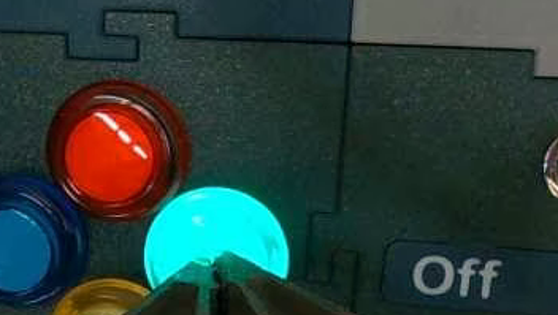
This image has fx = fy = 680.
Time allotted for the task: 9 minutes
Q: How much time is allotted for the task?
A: 9 minutes
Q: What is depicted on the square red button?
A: The red button is round, not square.
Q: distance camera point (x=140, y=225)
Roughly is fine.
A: 16 centimeters.
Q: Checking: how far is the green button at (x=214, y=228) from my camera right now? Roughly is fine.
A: 15 centimeters.
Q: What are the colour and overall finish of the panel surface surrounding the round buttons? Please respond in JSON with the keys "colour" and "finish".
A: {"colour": "dark grey", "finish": "speckled"}
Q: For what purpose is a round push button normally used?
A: It is normally pressed to activate or control a function of a device.
